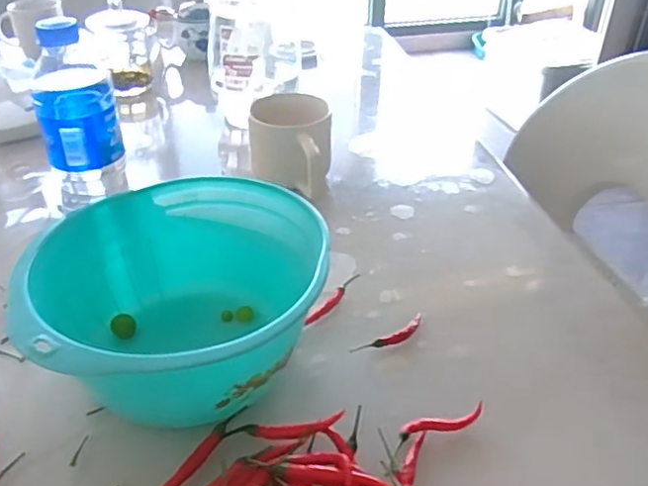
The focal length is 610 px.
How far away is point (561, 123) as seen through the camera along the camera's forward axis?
2.851 ft

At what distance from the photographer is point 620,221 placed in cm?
78.9

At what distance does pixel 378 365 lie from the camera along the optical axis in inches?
18.98

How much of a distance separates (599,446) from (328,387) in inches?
7.38

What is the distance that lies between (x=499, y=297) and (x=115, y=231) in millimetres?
331

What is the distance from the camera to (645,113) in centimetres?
75.6

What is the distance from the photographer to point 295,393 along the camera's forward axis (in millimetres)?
458

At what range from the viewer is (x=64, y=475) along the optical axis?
390 mm

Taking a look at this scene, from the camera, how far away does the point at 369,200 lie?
2.219 feet

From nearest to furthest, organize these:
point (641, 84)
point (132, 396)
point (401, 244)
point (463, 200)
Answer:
point (132, 396) < point (401, 244) < point (463, 200) < point (641, 84)

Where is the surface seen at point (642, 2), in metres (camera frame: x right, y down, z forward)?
(1.015, -0.769, 2.003)

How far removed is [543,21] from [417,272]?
7.966ft

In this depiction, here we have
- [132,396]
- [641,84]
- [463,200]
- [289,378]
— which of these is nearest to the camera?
[132,396]

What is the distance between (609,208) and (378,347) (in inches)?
18.53

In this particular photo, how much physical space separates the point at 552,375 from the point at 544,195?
492 mm

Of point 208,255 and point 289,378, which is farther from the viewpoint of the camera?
point 208,255

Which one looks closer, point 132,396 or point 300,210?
point 132,396

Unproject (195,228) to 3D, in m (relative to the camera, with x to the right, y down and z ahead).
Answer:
(-0.115, -0.013, 0.538)

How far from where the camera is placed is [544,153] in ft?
2.937

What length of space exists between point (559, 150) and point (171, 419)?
68.0 centimetres

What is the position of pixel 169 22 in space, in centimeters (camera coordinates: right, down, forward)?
(-26.0, -37.1, 101.0)

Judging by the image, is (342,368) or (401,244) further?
(401,244)

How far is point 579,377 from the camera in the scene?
1.502 ft
